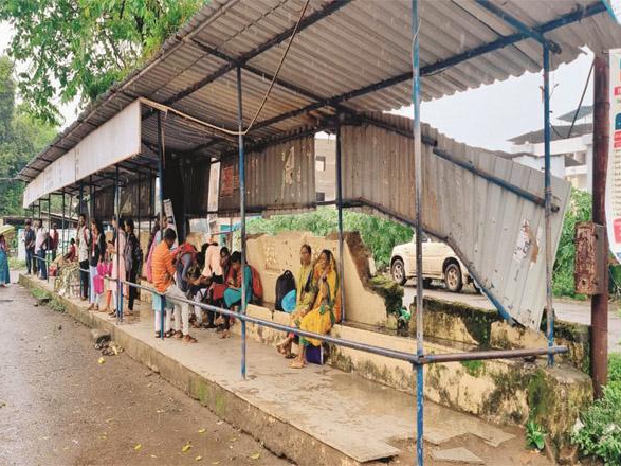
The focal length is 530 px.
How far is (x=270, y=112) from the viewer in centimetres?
710

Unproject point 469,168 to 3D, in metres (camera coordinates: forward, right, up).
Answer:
(4.93, 1.48, 0.60)

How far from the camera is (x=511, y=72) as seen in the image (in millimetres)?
4657

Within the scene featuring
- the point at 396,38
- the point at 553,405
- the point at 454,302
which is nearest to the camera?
the point at 553,405

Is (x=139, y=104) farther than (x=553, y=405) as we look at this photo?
Yes

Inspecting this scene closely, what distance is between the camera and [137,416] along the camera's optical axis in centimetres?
558

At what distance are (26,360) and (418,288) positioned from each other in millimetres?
7166

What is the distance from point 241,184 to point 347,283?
2073 millimetres

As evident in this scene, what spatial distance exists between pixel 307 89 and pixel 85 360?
5.31 m

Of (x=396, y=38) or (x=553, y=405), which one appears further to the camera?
(x=396, y=38)

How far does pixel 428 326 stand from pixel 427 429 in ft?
5.84

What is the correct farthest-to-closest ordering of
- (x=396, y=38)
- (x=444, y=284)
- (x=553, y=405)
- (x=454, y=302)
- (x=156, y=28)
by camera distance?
(x=444, y=284), (x=156, y=28), (x=454, y=302), (x=396, y=38), (x=553, y=405)

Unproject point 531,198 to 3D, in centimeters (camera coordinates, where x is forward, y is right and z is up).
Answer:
(448, 188, 29)

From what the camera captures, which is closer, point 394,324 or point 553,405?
point 553,405

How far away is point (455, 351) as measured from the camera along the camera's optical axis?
4.83m

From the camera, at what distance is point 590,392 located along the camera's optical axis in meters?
3.86

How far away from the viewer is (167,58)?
5.57 m

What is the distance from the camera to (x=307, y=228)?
73.6 ft

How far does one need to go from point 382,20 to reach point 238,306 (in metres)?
5.13

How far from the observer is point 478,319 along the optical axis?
5.35 meters

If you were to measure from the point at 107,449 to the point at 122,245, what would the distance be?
5.60 m

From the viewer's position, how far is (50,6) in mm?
12522

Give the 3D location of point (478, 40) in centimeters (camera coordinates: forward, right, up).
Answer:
(426, 136, 155)
